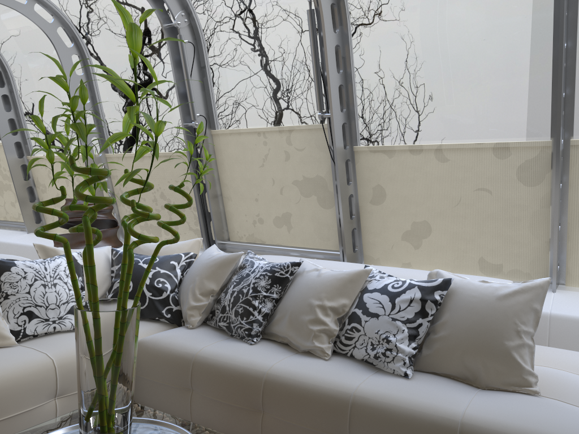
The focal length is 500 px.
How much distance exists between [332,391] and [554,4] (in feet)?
8.89

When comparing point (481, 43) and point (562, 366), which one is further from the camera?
point (481, 43)

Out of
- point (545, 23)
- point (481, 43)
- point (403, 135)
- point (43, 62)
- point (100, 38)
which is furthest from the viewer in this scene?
point (43, 62)

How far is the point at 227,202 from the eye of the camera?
16.3ft

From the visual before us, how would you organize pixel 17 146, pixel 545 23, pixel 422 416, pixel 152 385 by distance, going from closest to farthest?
pixel 422 416 → pixel 152 385 → pixel 545 23 → pixel 17 146

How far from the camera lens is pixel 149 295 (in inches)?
126

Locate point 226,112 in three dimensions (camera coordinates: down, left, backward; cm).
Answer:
(-99, 59, -471)

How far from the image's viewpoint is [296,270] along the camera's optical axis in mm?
2930

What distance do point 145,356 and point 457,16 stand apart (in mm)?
2995

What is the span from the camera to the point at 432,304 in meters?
2.45

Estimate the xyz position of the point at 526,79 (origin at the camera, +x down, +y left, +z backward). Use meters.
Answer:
(-0.92, -1.58, -3.35)

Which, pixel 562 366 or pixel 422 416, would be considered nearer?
pixel 422 416

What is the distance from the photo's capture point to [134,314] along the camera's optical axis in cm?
158

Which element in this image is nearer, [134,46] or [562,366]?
[134,46]

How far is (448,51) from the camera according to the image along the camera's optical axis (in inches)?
140

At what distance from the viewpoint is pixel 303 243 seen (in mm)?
4636

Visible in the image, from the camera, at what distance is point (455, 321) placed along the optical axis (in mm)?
2381

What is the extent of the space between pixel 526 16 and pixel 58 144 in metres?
5.30

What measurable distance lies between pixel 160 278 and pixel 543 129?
9.01ft

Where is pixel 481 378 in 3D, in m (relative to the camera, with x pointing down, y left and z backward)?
(0.74, -0.88, -2.29)

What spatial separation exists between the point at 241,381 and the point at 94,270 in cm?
121

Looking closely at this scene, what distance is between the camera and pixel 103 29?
16.7 feet

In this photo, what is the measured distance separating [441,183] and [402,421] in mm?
2172
